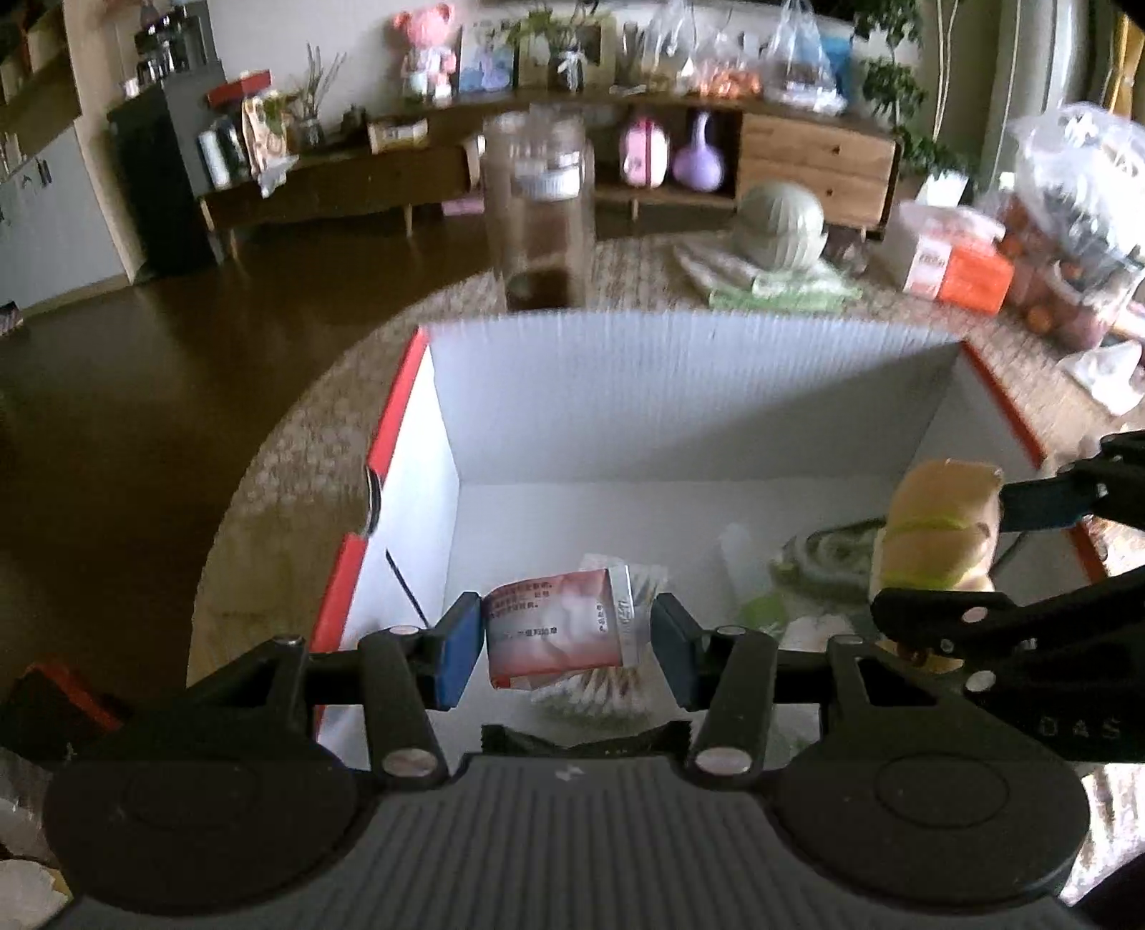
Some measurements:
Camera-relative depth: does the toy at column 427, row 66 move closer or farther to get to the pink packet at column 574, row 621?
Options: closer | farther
closer

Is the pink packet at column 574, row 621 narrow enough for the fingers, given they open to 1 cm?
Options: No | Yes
No

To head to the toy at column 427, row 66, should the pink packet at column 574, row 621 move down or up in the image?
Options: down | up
up

